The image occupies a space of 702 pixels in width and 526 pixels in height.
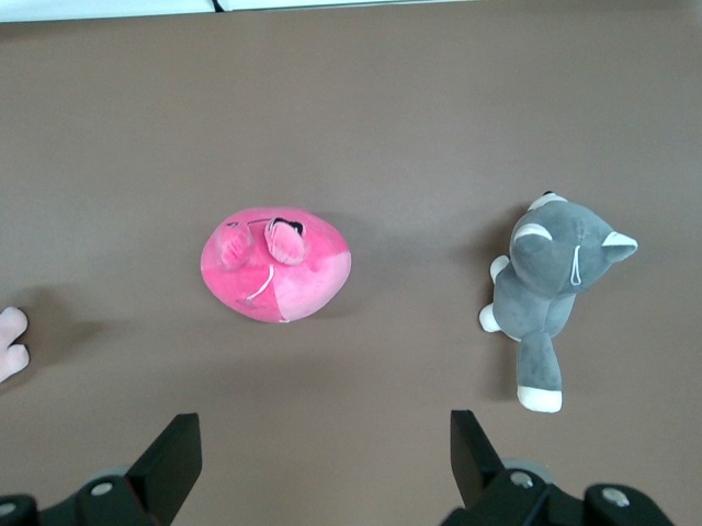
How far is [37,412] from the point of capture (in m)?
0.629

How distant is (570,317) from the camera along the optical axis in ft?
2.050

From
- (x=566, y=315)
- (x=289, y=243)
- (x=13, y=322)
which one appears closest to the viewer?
(x=289, y=243)

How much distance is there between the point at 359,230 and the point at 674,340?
49.6 centimetres

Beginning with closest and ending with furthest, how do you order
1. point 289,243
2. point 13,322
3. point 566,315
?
point 289,243 → point 566,315 → point 13,322

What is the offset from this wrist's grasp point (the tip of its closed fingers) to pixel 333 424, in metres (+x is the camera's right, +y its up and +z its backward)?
(-0.019, -0.179, -0.468)

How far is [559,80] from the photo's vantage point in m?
0.615

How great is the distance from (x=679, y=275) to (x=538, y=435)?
317 mm

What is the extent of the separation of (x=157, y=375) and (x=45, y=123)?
1.332 ft

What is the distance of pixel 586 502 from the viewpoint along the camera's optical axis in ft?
0.321

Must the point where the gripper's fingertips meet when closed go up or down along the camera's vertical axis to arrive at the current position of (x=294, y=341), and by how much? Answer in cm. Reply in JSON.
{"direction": "down", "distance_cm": 5.4}

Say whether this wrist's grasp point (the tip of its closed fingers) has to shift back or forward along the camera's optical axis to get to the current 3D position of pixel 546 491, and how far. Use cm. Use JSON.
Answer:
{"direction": "back", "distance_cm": 6.4}

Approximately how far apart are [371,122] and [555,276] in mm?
330

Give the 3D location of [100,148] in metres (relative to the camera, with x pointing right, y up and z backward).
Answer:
(-0.372, 0.171, -0.618)

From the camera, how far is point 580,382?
2.059 feet

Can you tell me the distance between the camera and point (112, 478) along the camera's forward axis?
0.106 m

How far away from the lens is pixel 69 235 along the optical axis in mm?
621

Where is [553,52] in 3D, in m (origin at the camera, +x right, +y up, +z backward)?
(0.291, 0.311, -0.614)

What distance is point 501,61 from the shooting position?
614mm

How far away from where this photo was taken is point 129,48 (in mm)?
614

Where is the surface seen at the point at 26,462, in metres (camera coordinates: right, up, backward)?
(-0.490, -0.298, -0.632)

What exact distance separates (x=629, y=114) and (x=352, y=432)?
2.038 ft

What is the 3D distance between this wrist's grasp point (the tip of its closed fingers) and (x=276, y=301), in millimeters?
347

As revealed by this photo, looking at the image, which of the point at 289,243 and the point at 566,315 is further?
the point at 566,315

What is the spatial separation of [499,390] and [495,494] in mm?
577

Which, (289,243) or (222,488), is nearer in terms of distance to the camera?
(289,243)
